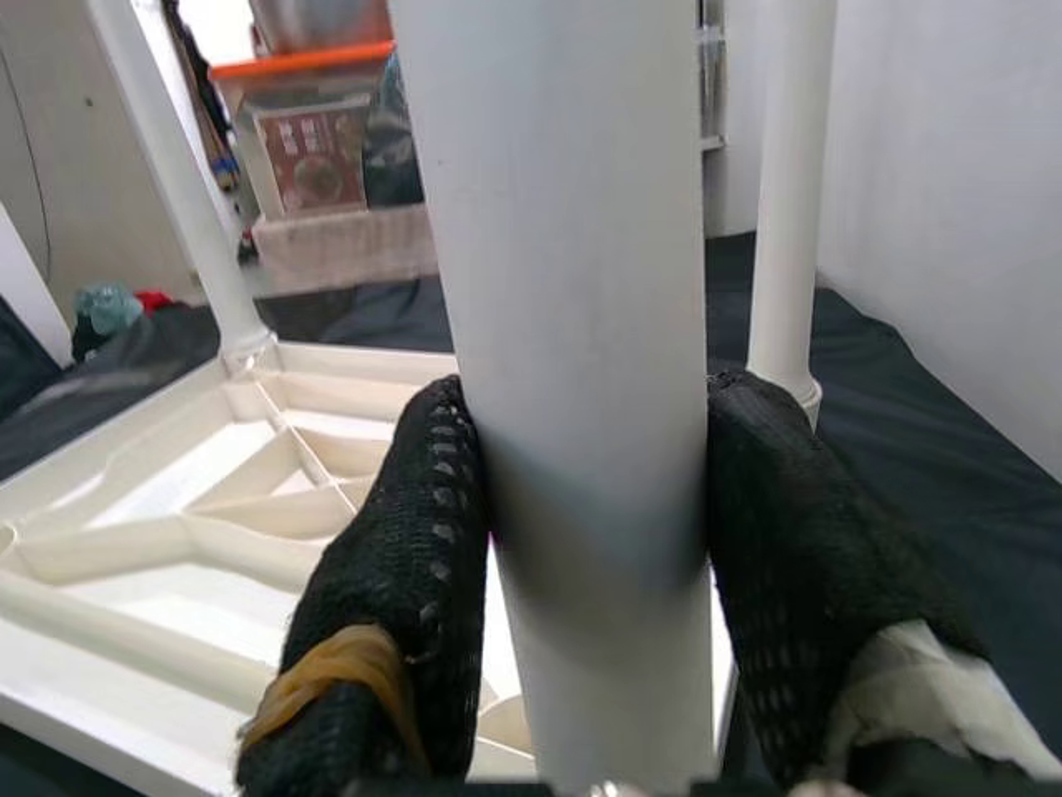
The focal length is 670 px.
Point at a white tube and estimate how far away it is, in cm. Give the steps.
Position in the image: (208, 249)
Edges: (156, 183), (196, 166)
Apparent size = √((196 - 156)² + (183 - 166)²) = 43 px
Actual size ≈ 3.3 cm
Distance from the camera = focal length · actual size / apparent size = 670 · 3.3 / 43 = 51.4 cm
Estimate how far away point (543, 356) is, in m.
0.07
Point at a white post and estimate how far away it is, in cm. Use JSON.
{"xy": [555, 108], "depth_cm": 6.5}
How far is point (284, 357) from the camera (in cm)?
60.2
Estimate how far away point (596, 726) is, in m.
0.09
